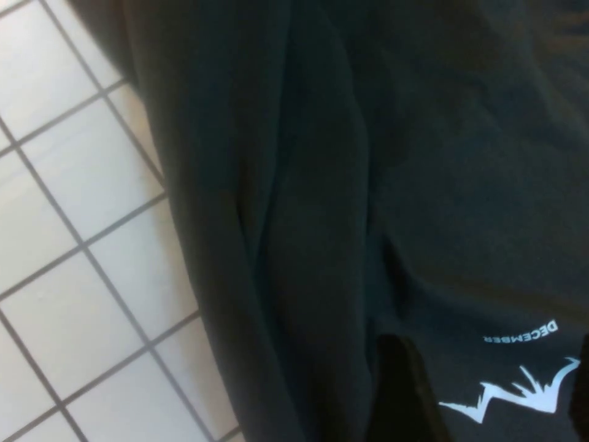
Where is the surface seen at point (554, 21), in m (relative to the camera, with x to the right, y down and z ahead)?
(0.120, -0.092, 0.258)

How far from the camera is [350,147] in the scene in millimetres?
232

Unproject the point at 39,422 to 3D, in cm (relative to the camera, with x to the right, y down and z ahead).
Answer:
(-9.8, 7.8, 21.5)

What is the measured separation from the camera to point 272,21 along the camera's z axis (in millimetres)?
230

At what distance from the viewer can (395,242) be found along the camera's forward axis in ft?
0.769

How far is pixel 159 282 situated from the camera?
0.226 meters

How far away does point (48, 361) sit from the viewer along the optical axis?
0.218 m

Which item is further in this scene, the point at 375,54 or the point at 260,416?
the point at 375,54

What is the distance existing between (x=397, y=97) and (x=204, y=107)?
0.084 m

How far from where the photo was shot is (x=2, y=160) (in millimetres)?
223

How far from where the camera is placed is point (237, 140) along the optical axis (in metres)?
0.223

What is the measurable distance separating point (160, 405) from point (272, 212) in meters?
0.089

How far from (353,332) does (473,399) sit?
0.062m

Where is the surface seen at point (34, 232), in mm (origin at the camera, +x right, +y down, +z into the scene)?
(-103, 5, 221)

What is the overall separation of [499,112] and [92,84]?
0.175 metres

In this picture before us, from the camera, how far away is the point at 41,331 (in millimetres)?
218

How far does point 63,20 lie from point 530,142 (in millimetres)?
207

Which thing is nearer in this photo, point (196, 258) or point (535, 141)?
point (196, 258)

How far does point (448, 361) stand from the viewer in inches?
9.17

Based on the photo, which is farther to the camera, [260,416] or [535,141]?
[535,141]

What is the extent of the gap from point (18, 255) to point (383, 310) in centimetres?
14.7
